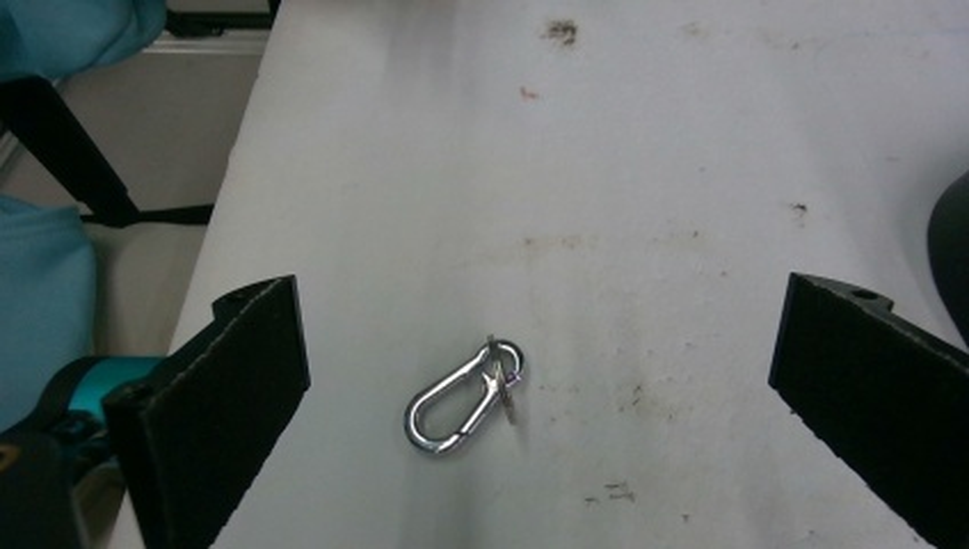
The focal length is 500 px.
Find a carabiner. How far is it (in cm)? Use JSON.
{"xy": [499, 380], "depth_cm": 17.2}
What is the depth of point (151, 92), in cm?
120.8
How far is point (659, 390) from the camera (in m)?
0.175
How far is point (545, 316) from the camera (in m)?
0.191
